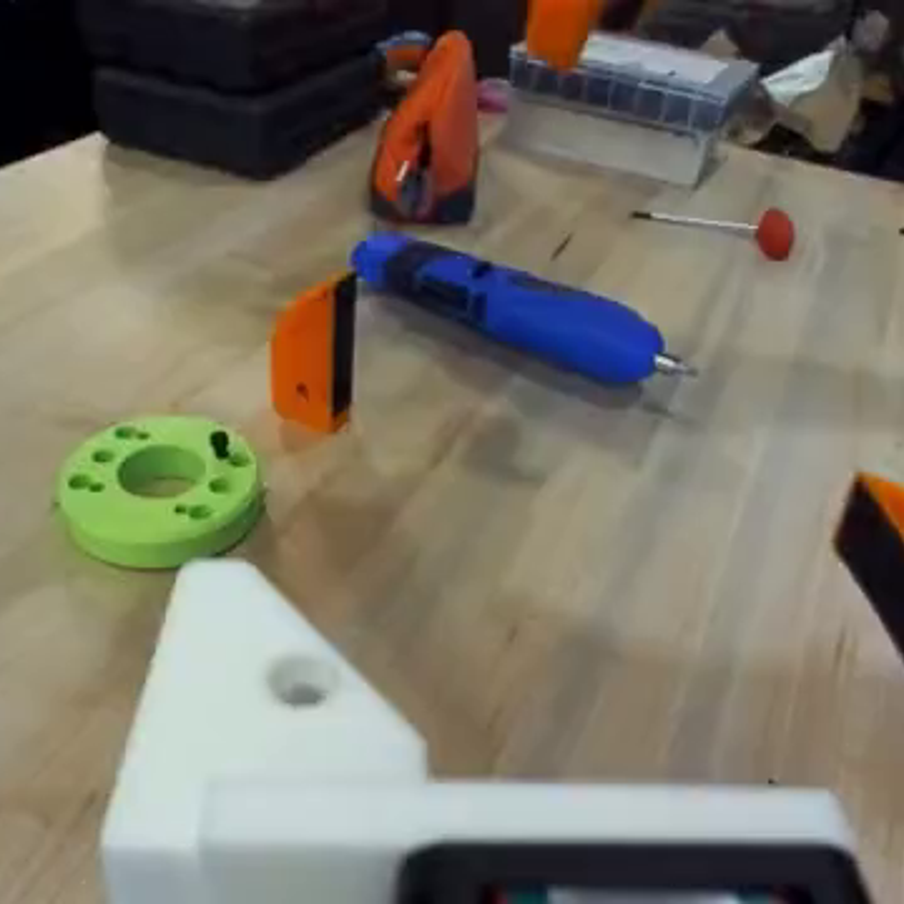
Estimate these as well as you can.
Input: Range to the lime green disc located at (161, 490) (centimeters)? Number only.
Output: 42.6
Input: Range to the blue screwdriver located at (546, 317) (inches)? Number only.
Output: 20.6
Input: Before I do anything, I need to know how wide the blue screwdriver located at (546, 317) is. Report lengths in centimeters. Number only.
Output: 4.3
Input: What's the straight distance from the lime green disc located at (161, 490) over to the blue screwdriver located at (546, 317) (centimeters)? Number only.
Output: 23.6
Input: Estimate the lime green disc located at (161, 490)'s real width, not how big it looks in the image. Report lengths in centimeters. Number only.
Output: 8.7
